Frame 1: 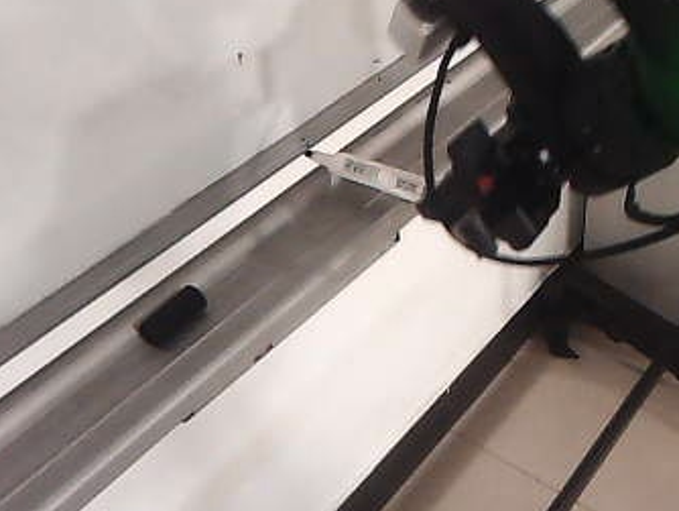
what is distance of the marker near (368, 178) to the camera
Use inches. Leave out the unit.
20
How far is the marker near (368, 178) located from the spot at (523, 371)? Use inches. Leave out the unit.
48
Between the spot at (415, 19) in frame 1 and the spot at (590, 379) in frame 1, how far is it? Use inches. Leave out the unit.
53
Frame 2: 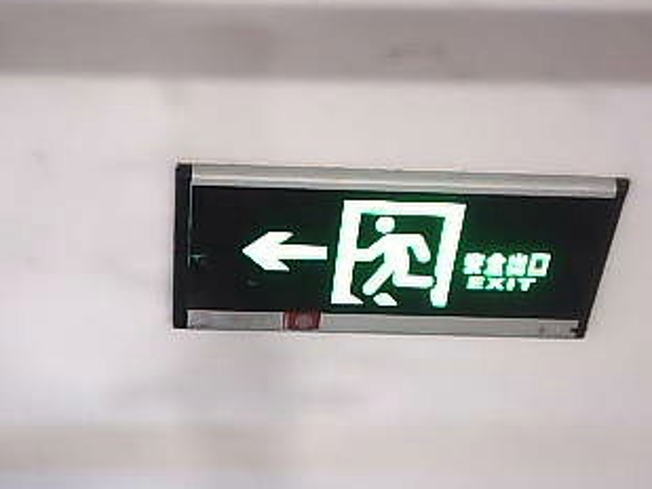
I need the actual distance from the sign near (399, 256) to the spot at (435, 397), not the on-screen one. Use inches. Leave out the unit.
7
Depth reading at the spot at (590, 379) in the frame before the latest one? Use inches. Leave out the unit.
64
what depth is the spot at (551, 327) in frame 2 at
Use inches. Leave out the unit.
34
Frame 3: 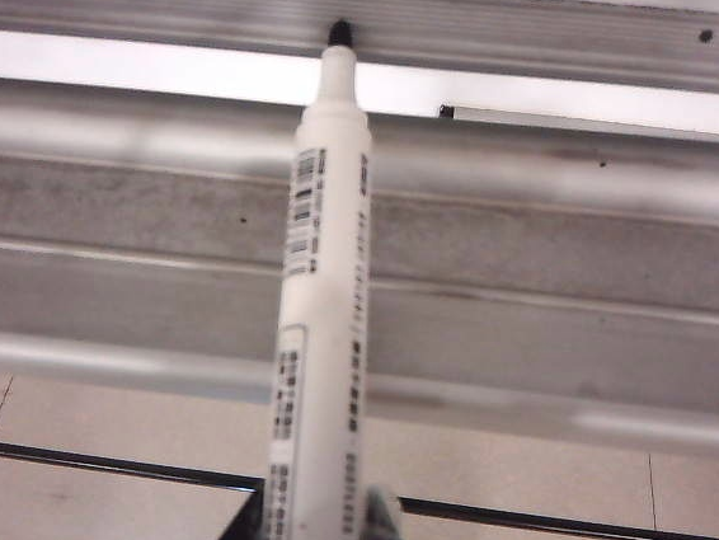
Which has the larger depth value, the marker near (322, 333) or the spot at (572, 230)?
spot at (572, 230)
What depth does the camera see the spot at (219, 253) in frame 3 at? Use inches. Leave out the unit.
5
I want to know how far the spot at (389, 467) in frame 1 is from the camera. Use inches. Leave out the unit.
58
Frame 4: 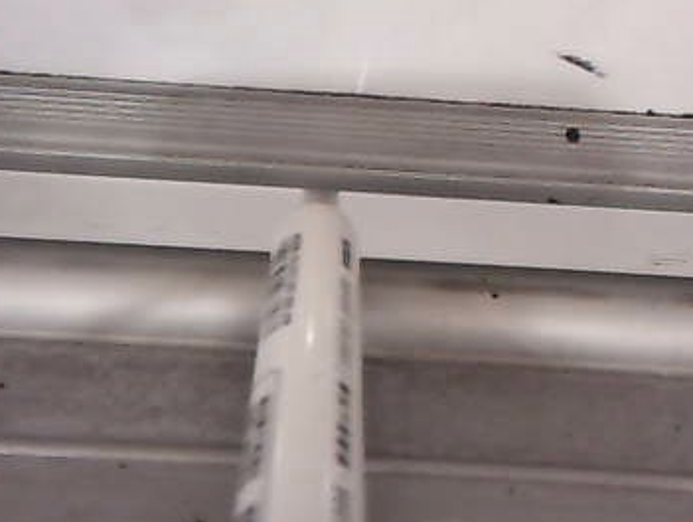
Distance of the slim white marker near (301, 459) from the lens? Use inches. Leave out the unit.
4
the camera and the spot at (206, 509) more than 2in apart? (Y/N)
Y
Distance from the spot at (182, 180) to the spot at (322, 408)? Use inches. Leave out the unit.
2
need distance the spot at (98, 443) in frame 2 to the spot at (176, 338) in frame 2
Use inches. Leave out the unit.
6
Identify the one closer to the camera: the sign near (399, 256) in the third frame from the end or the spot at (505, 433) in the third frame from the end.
sign near (399, 256) in the third frame from the end
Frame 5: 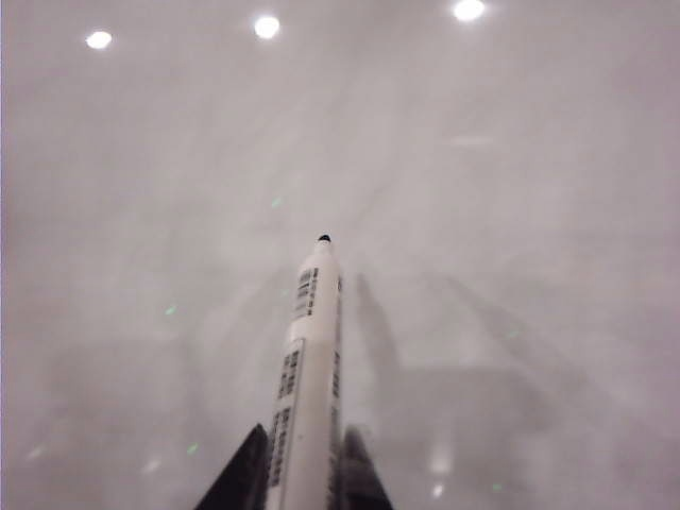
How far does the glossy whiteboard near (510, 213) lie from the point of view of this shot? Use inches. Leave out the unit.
8
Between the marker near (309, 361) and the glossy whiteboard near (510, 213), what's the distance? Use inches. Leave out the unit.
5
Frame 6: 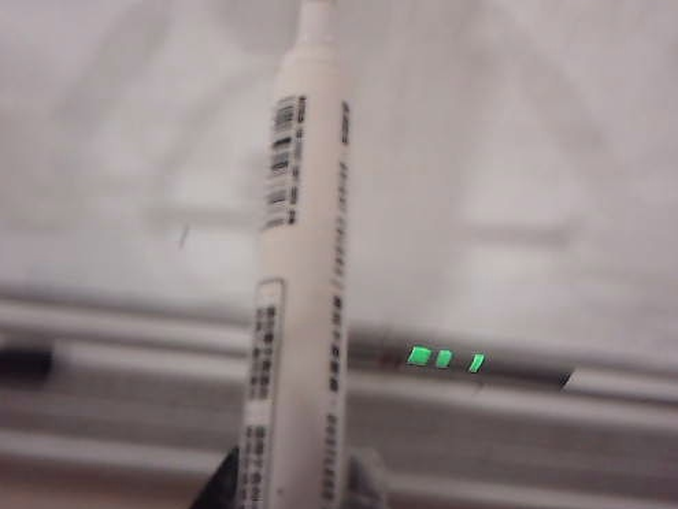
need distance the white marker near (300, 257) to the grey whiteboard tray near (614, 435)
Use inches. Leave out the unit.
13
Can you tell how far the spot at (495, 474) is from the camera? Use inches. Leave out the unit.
13
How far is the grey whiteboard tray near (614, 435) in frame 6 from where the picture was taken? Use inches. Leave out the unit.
14
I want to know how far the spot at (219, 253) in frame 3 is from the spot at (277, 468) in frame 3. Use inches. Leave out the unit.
2
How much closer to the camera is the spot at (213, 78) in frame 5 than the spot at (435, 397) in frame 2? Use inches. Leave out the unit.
27
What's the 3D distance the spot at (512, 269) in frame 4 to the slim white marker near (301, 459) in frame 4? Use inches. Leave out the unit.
3
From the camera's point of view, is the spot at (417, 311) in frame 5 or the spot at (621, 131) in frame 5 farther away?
spot at (417, 311) in frame 5
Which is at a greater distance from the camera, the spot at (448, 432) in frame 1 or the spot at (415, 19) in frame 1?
spot at (448, 432) in frame 1
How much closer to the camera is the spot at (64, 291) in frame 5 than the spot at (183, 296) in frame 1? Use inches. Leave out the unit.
7
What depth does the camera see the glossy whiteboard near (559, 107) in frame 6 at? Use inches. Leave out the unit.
8
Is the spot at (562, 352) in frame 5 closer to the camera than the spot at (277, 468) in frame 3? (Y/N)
N
